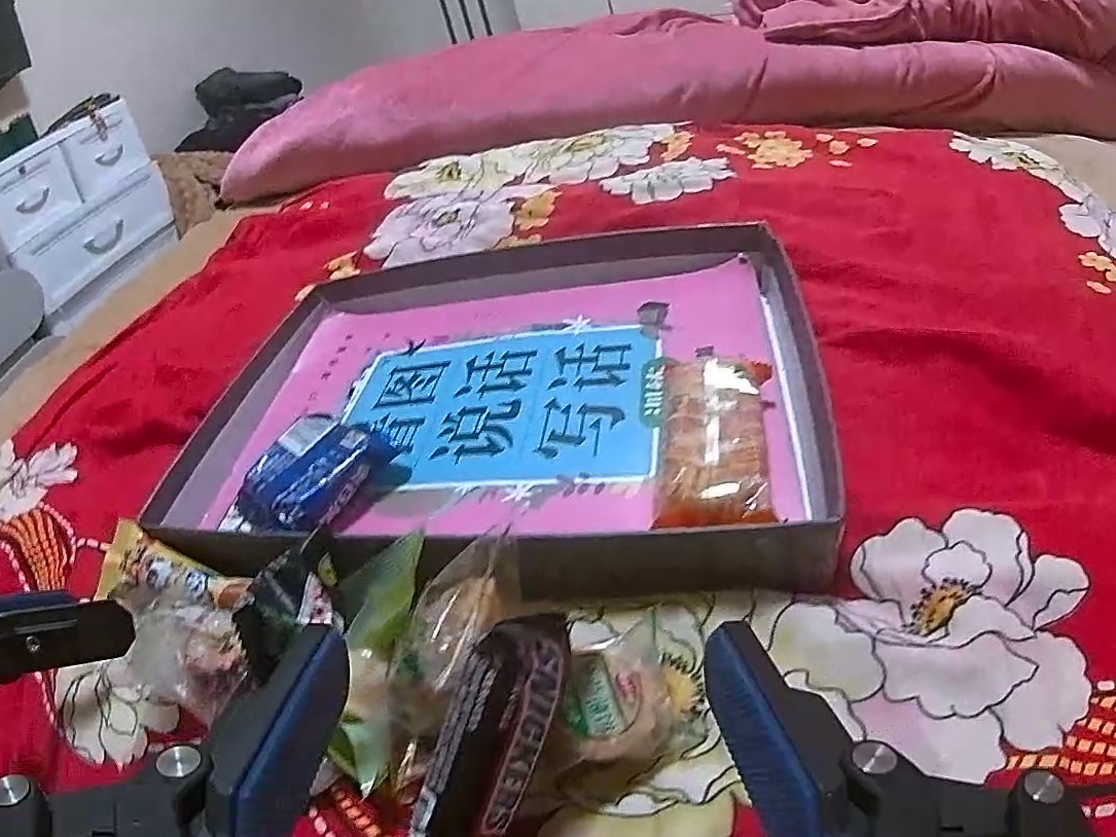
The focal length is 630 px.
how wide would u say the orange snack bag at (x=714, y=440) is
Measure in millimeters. It measures about 38mm.
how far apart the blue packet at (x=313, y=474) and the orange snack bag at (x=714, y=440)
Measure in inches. I'd say 6.6in.
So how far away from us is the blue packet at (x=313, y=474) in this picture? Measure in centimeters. About 26.7cm.
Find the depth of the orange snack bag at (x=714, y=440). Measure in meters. Estimated at 0.220m.
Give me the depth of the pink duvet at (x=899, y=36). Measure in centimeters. 53.2cm, roughly.
